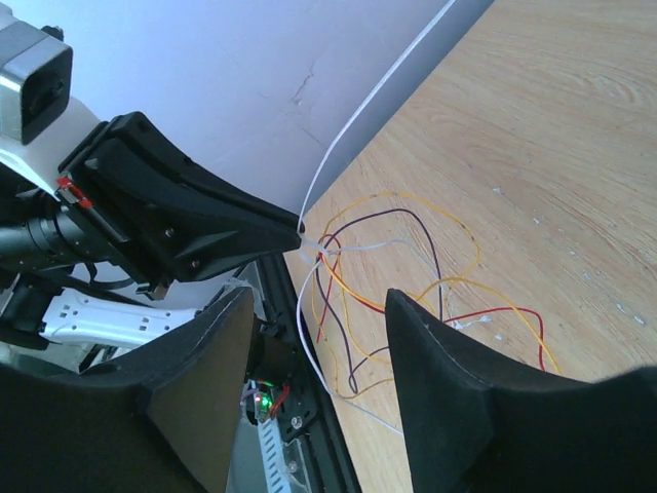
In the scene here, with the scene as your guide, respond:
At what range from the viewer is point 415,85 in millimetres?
726

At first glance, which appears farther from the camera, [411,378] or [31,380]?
[411,378]

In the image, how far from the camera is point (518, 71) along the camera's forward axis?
1.673 ft

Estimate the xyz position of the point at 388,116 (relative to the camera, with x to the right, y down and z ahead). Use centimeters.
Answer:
(10.8, -24.6, 74.8)

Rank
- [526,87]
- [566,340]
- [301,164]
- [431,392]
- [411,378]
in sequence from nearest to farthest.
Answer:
[431,392]
[411,378]
[566,340]
[526,87]
[301,164]

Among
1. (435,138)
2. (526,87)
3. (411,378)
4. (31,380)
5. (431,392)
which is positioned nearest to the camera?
(31,380)

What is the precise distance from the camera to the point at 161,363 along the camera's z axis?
0.260ft

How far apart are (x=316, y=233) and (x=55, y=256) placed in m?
0.463

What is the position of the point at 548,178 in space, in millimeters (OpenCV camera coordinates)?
(224, -73, 412)

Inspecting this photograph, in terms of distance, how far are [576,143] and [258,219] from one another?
34.7cm

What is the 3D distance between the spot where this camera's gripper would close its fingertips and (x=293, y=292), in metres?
0.520

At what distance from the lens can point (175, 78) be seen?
613 millimetres

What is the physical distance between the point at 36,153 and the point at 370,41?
0.589 metres

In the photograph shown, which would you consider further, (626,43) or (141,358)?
(626,43)

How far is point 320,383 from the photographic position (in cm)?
52.2

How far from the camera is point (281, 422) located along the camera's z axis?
530mm

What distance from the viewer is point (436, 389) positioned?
77 millimetres

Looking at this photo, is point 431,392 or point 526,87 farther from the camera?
point 526,87

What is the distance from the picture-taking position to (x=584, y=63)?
442 millimetres

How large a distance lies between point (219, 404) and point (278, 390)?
1.558ft

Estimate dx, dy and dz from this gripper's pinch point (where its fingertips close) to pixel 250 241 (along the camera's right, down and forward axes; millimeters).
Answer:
(-44, -22, 102)

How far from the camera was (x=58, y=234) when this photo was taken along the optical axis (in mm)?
244

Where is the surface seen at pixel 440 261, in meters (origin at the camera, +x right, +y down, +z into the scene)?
(0.128, 0.014, 0.467)

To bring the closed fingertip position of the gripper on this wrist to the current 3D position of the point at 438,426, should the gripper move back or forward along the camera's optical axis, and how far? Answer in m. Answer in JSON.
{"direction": "back", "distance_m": 0.074}

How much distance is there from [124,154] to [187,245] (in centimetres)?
6.4

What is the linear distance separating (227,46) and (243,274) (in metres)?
0.419

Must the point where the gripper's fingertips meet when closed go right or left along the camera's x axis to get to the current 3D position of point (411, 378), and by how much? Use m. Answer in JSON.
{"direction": "right", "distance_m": 0.026}
